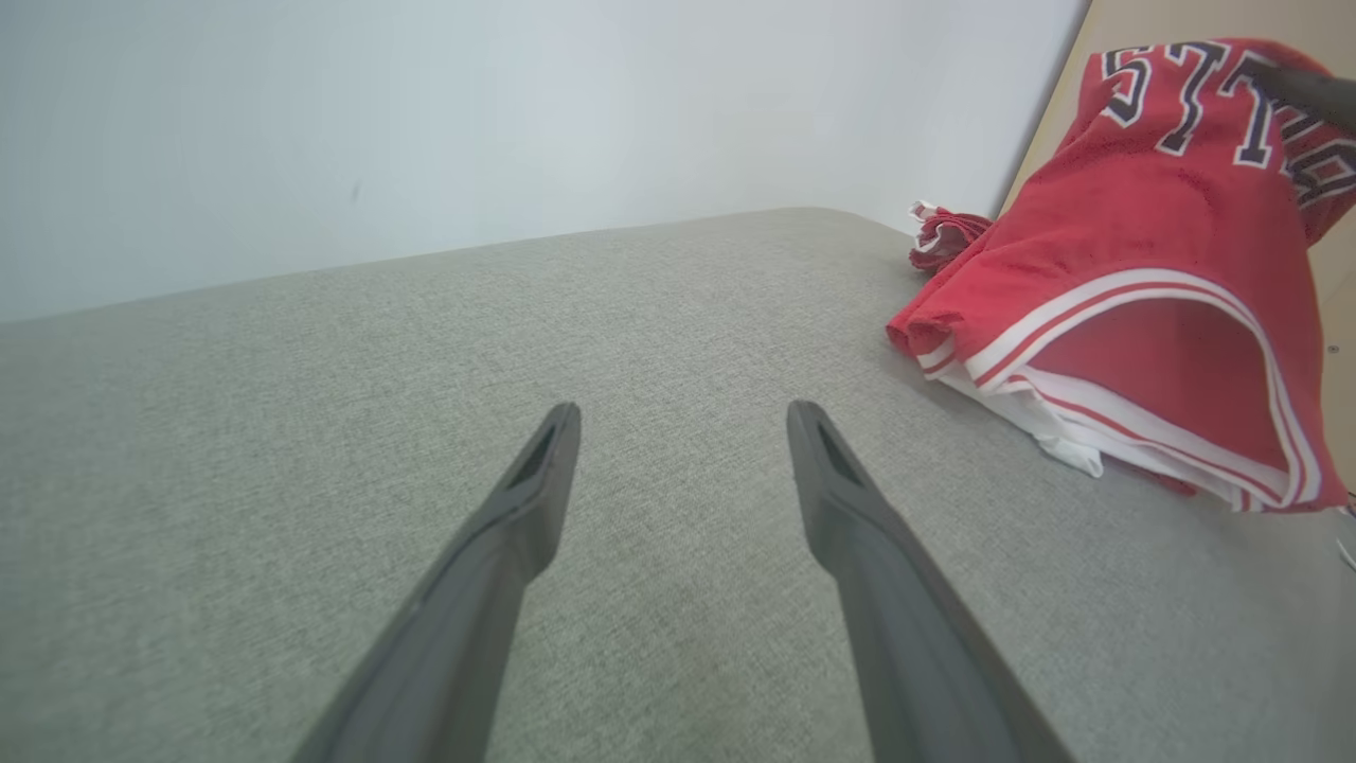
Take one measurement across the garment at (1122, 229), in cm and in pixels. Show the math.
Physical size ≈ 20.0 cm
Opposite edges: (1115, 456), (1128, 49)
Size in the image = sqrt((1128 - 1115)^2 + (456 - 49)^2) = 407 px
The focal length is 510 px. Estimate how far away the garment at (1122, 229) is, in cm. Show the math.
Distance from the camera = focal length * physical size / size in the image = 510 * 20.0 / 407 = 25.1 cm
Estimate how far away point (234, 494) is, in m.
0.151
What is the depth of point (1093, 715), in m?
0.148
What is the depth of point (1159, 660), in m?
0.167
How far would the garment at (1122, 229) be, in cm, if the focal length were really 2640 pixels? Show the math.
Distance from the camera = focal length * physical size / size in the image = 2640 * 20.0 / 407 = 129.7 cm
